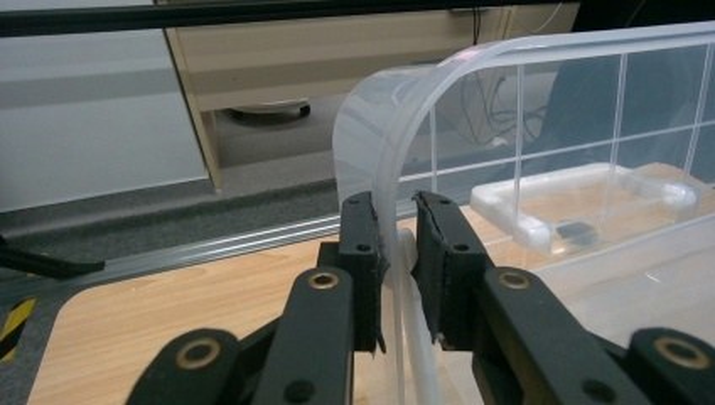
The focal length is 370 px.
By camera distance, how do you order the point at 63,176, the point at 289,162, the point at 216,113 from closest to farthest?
the point at 63,176
the point at 289,162
the point at 216,113

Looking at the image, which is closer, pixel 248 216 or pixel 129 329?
pixel 129 329

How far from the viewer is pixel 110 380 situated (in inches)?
11.51

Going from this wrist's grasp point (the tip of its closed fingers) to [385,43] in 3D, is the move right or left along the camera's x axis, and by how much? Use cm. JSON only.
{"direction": "right", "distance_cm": 8.5}

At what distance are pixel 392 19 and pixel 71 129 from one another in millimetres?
1083

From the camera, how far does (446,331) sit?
0.083 m

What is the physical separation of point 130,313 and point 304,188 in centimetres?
112.4

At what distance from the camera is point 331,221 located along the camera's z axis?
1.311 m

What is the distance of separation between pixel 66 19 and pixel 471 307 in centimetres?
94.8

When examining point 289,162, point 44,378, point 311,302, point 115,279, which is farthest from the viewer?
point 289,162

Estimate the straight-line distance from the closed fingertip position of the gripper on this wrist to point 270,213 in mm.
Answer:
1273

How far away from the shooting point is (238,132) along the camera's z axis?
175.5cm

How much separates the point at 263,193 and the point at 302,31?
1.972 feet

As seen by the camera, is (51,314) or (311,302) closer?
(311,302)

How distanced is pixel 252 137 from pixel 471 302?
1755 mm

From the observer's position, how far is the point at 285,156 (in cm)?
161.4

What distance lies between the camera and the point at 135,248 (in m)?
1.204

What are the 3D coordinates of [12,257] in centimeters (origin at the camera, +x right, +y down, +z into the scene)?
(-93.0, 14.9, 97.8)

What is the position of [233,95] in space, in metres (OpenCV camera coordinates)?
(-0.425, -0.363, 1.242)

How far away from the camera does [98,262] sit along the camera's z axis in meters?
1.120

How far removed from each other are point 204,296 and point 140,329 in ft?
0.193

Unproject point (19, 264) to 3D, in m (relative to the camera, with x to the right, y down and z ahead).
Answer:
(-0.923, 0.169, 0.990)

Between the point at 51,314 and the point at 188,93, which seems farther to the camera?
the point at 188,93

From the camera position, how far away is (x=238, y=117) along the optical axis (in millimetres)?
1868

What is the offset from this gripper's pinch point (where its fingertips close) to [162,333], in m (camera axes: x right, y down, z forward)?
(-0.184, 0.110, 0.211)

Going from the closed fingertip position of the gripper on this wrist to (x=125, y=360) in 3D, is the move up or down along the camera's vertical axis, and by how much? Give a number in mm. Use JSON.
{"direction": "down", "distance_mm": 125}

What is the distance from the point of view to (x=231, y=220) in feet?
4.296
